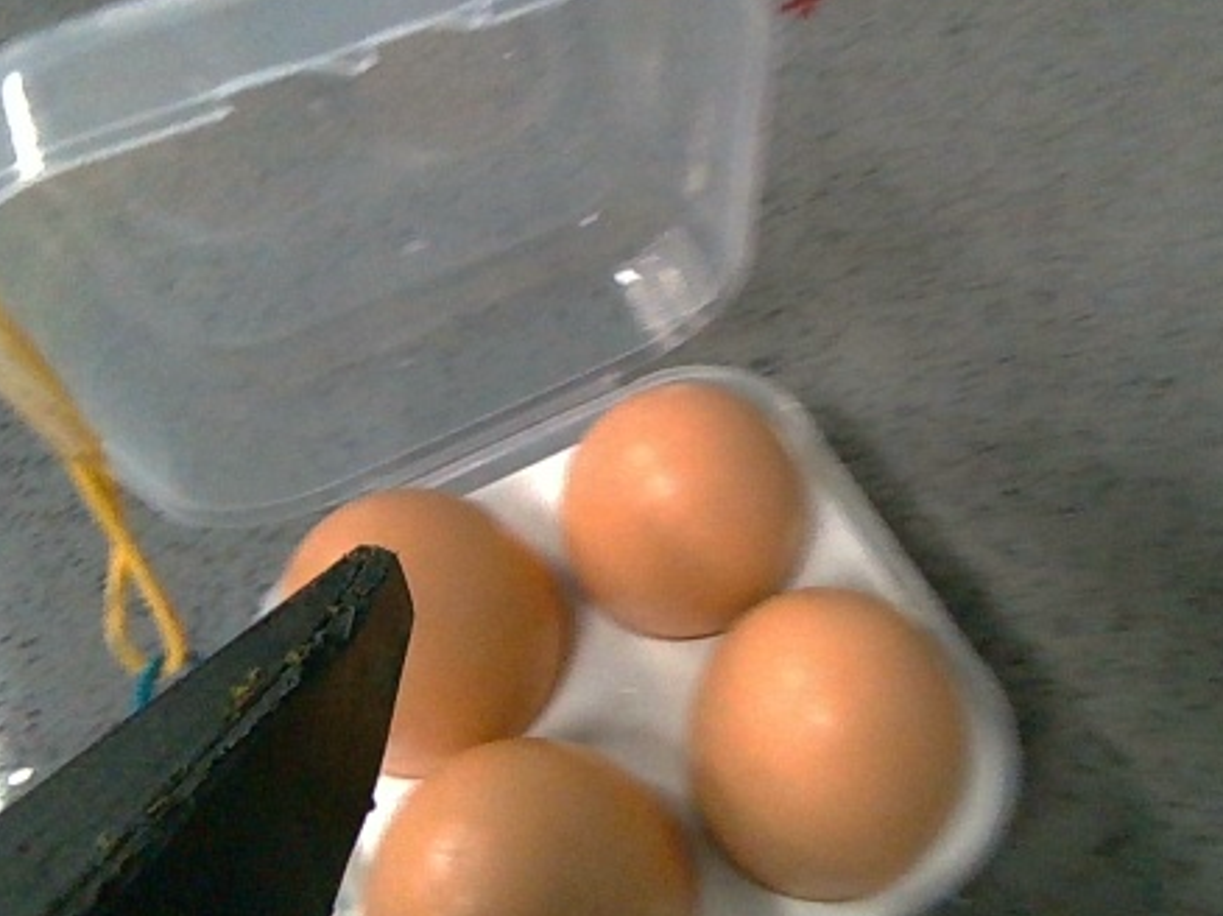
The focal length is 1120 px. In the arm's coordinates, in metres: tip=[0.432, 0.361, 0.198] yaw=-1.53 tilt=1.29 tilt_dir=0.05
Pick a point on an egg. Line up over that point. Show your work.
Egg: at (529, 867)
Spot straight below the gripper: (832, 841)
Offset right in the picture ≈ -0.037 m
Offset up in the picture ≈ -0.007 m
Picture right, in the arm's axes = (cos(yaw), sin(yaw)) = (cos(-1.53), sin(-1.53)) = (0.041, -0.999)
Picture up, in the arm's axes = (-sin(yaw), cos(yaw)) = (0.999, 0.041)
Move = offset right × picture right + offset up × picture up = -0.037 × (0.041, -0.999) + (-0.007) × (0.999, 0.041) = (-0.009, 0.037) m
Target = tip + move = (0.432, 0.361) + (-0.009, 0.037) = (0.423, 0.398) m
Distance to move = √((-0.009)² + 0.037²) = 0.038 m
Lined up before moving (within 0.02 m)? 0.038 ≥ 0.02, so no
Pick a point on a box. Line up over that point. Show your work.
Box: at (342, 210)
Spot straight below the gripper: (832, 841)
Offset right in the picture ≈ -0.077 m
Offset up in the picture ≈ 0.085 m
Picture right, in the arm's axes = (cos(yaw), sin(yaw)) = (cos(-1.53), sin(-1.53)) = (0.041, -0.999)
Picture up, in the arm's axes = (-sin(yaw), cos(yaw)) = (0.999, 0.041)
Move = offset right × picture right + offset up × picture up = -0.077 × (0.041, -0.999) + 0.085 × (0.999, 0.041) = (0.082, 0.080) m
Target = tip + move = (0.432, 0.361) + (0.082, 0.080) = (0.514, 0.441) m
Distance to move = √(0.082² + 0.080²) = 0.115 m
Lined up before moving (within 0.02 m)? 0.115 ≥ 0.02, so no
